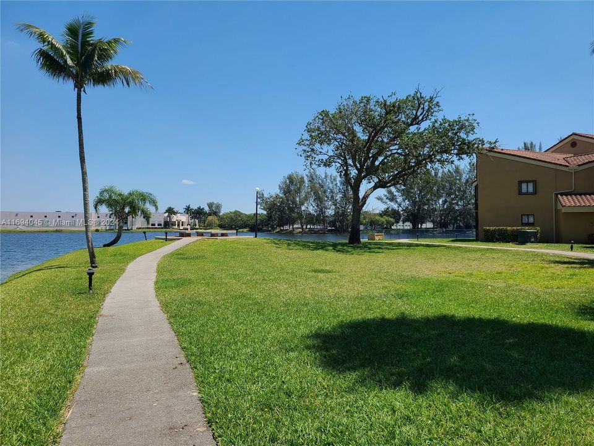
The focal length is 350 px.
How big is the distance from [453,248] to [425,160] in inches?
297

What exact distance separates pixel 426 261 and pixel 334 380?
46.3 feet

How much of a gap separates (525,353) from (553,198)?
99.6 feet

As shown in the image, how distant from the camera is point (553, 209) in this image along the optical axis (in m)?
28.8

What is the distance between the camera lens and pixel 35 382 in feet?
12.9

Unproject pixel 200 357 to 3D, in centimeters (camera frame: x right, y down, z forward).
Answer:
(-128, 178, 466)

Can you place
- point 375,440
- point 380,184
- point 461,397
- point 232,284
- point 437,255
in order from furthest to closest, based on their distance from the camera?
point 380,184
point 437,255
point 232,284
point 461,397
point 375,440

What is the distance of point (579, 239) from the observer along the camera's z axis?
2748 centimetres

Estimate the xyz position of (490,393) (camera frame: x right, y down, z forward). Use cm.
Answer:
(198, 173, 359)

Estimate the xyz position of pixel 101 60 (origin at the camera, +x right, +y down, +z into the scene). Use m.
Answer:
(-7.95, -6.60, 14.29)

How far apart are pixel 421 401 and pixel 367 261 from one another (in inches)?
529

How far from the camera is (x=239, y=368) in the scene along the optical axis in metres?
4.27

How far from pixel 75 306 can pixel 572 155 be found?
41.2 metres

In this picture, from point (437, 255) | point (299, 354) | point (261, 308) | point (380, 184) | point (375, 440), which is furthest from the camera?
point (380, 184)

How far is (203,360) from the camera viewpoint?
14.9ft

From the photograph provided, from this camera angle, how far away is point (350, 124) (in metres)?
28.9

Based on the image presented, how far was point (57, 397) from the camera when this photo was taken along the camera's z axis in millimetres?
3602

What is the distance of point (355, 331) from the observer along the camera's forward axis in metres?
5.73

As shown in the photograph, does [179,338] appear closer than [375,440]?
No

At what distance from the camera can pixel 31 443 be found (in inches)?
113

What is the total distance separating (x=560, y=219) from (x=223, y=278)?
28686mm

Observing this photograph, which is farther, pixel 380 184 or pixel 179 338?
pixel 380 184

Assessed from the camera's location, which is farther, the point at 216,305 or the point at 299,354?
the point at 216,305
